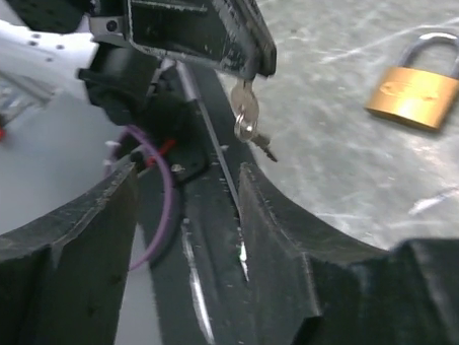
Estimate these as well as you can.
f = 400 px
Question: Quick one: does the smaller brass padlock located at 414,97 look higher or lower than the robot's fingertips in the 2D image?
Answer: Higher.

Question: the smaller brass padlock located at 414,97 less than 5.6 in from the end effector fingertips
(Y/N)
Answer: N.

